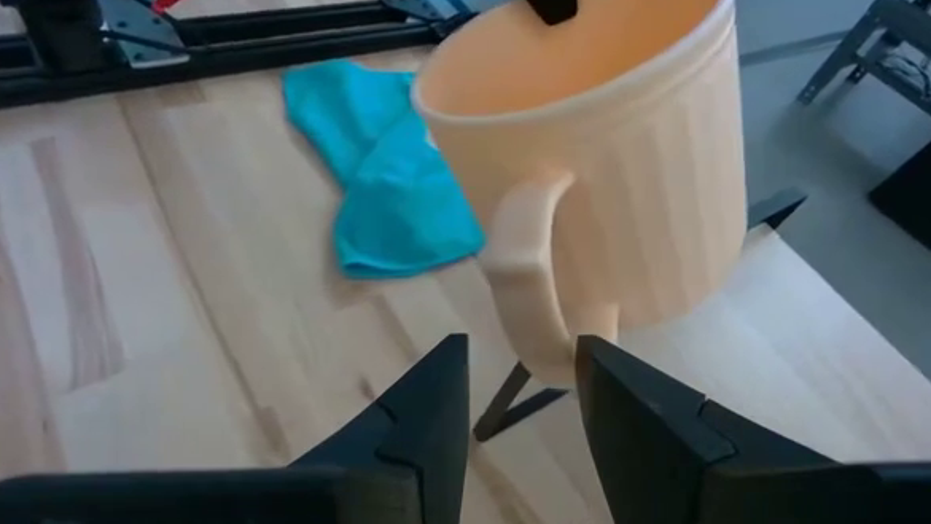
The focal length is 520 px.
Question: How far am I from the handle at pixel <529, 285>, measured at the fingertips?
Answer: Around 1.5 cm to the handle at pixel <529, 285>.

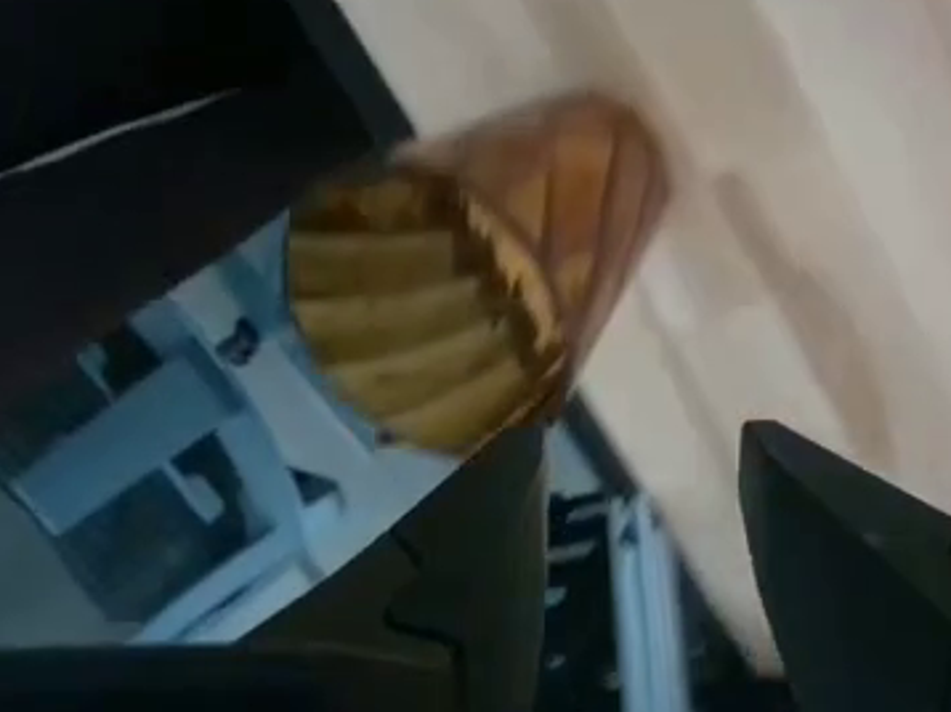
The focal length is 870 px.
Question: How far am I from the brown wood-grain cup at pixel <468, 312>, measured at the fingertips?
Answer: Around 16.6 cm to the brown wood-grain cup at pixel <468, 312>.

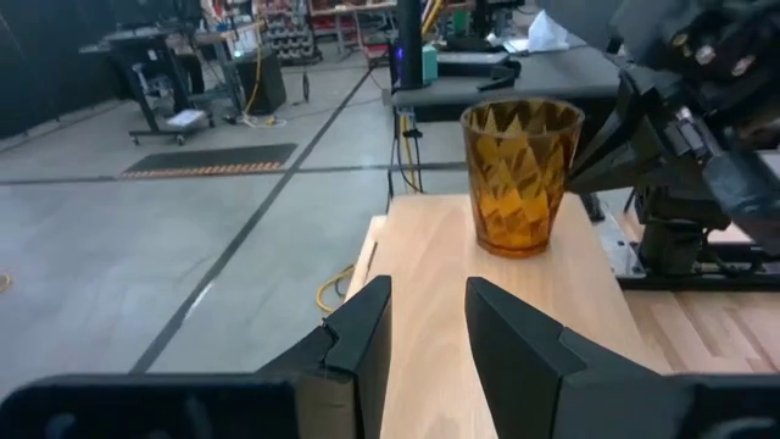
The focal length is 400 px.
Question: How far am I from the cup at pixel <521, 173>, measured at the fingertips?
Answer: Around 20.2 cm to the cup at pixel <521, 173>.

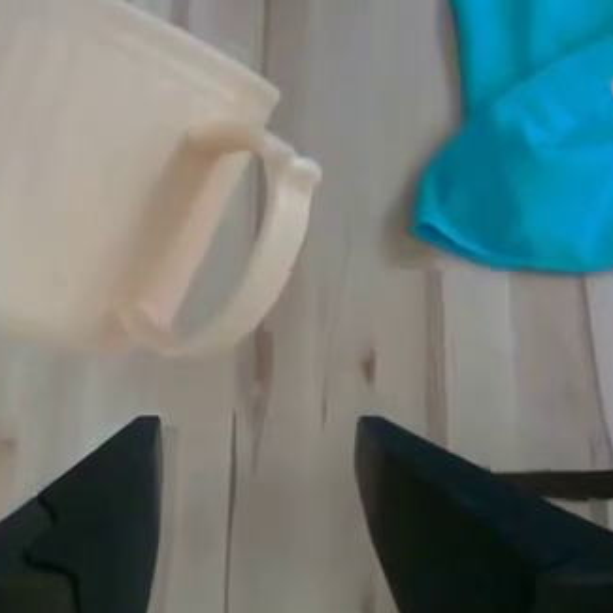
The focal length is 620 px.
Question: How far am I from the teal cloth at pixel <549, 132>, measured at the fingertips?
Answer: Around 38.5 cm to the teal cloth at pixel <549, 132>.

